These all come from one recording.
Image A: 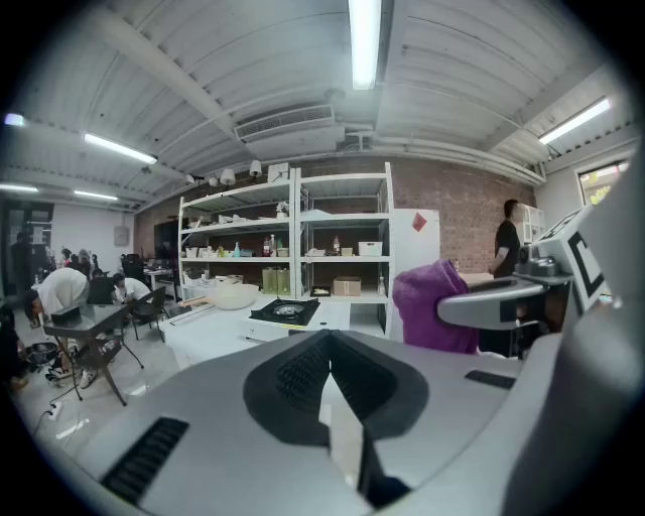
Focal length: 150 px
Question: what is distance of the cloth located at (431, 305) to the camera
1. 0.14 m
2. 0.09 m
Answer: 1

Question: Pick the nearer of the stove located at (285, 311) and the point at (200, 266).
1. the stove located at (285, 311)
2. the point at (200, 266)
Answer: 1

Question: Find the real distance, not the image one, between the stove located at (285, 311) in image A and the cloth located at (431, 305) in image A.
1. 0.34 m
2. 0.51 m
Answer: 2

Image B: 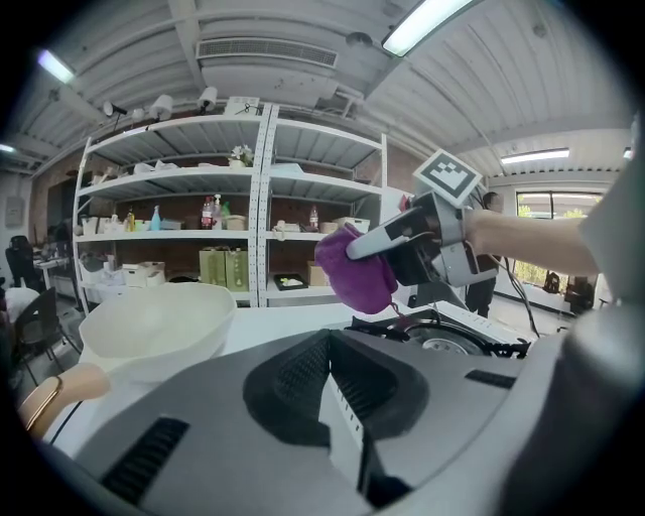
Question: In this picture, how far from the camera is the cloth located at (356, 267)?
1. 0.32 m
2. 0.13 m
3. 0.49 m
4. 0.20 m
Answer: 4

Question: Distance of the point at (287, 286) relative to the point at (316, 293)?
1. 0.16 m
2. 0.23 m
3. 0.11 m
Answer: 2

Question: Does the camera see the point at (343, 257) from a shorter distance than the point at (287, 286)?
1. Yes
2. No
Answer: 1

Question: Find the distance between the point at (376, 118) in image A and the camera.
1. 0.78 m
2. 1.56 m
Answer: 2

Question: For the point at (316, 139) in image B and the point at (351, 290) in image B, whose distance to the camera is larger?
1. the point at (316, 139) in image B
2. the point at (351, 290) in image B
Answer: 1

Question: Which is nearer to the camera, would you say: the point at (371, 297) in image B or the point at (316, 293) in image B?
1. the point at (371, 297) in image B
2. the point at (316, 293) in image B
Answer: 1

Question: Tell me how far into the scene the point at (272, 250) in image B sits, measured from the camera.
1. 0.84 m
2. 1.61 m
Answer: 2

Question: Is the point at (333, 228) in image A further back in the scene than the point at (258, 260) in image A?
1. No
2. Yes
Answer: 2

